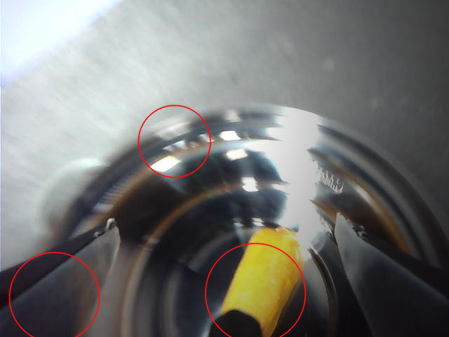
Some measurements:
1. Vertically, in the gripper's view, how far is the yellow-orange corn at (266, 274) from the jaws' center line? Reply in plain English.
6.9 cm down in the tool frame.
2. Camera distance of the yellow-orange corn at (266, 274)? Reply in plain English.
Its depth is about 20.9 cm.
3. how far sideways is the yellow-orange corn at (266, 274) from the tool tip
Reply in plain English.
Looks like 2.4 cm right.
